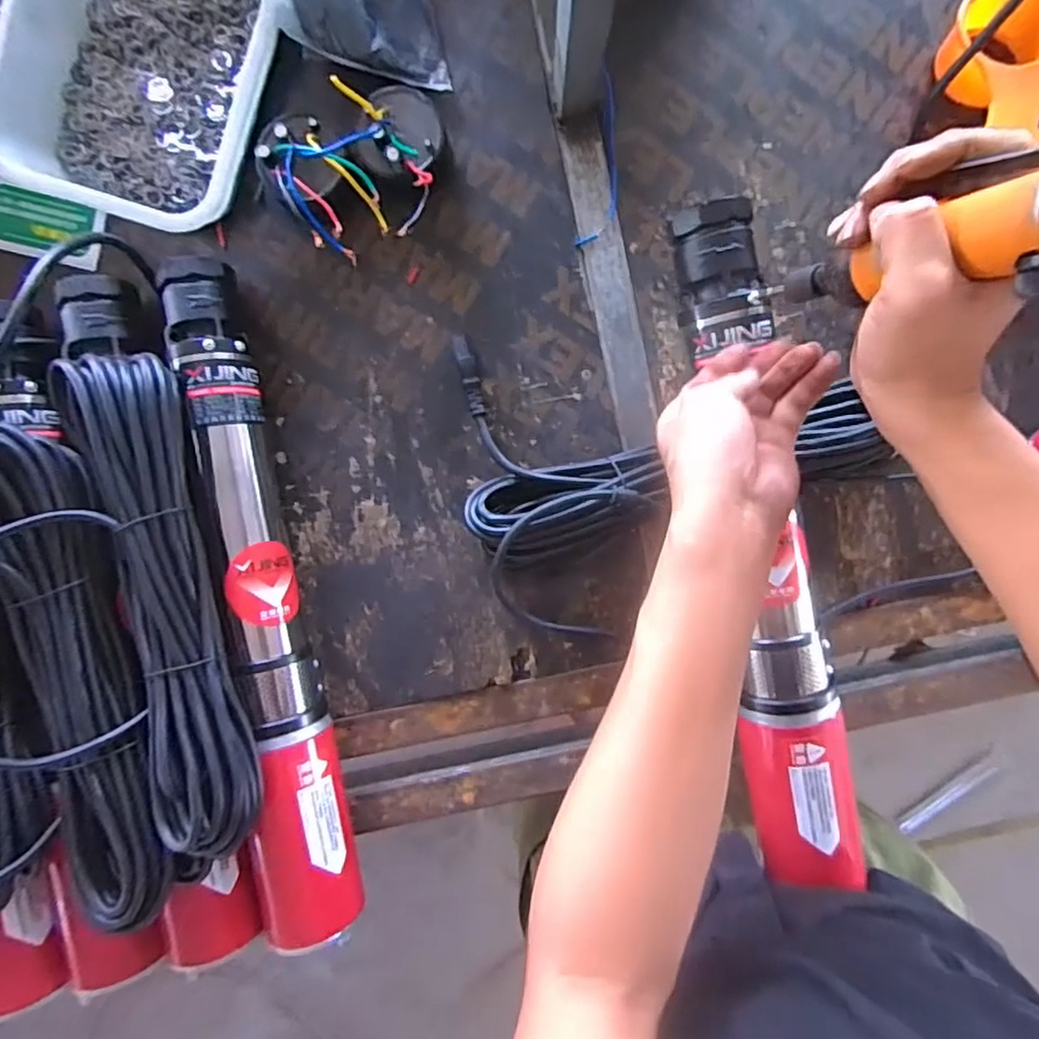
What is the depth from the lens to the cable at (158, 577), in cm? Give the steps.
Opposite edges: (107, 356), (227, 855)
Actual size parallel to the image plane ≈ 35.6 cm
Size in pixels = √((227 - 107)² + (855 - 356)²) = 513 px
Focal length ≈ 630 px
Depth = focal length × actual size / size in pixels = 630 × 35.6 / 513 = 43.7 cm
